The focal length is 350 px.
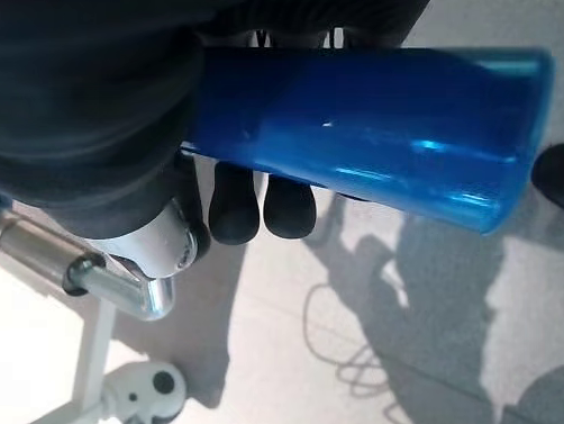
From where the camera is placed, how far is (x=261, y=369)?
57.9 centimetres

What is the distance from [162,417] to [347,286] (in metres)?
0.393

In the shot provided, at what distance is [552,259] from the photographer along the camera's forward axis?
1.507 ft

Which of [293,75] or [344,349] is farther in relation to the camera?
[344,349]

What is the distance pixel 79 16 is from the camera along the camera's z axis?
0.134 feet

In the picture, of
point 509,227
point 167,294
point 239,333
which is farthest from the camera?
point 239,333

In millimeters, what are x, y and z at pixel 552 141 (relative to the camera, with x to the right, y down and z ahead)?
(314, -82, 451)

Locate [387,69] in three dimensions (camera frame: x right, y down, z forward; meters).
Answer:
(0.024, -0.033, 0.086)

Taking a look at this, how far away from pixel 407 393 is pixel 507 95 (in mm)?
538

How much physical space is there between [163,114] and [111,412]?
0.635m

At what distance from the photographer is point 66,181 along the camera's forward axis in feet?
0.204

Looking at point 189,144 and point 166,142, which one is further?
point 189,144

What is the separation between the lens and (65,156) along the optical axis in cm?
5.4

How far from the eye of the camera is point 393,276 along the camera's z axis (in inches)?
20.00

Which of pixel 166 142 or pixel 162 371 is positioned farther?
pixel 162 371

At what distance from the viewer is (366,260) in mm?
514

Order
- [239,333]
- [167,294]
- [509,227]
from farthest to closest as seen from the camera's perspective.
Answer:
[239,333]
[509,227]
[167,294]

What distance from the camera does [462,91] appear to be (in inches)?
3.15

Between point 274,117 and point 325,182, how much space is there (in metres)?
0.021

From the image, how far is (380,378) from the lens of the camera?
526mm

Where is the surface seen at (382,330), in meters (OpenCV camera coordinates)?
(0.141, 0.168, 0.520)

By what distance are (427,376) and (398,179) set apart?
1.698 ft

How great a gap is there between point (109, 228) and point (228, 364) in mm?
582
